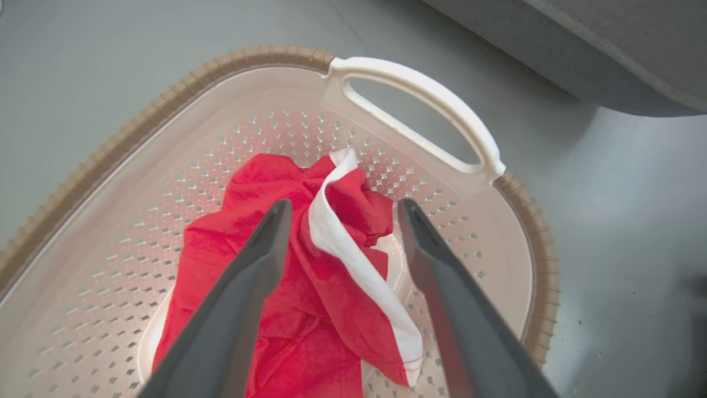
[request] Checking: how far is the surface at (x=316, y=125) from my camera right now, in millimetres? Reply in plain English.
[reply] The depth of the surface at (x=316, y=125) is 212 millimetres.
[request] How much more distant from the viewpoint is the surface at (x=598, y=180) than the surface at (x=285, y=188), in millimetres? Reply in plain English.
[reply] The depth of the surface at (x=598, y=180) exceeds that of the surface at (x=285, y=188) by 123 millimetres.
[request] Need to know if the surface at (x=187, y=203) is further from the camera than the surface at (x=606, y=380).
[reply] no
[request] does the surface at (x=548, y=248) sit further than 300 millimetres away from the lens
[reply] no
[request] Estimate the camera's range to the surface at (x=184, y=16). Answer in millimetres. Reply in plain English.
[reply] The camera's distance to the surface at (x=184, y=16) comes out to 337 millimetres.
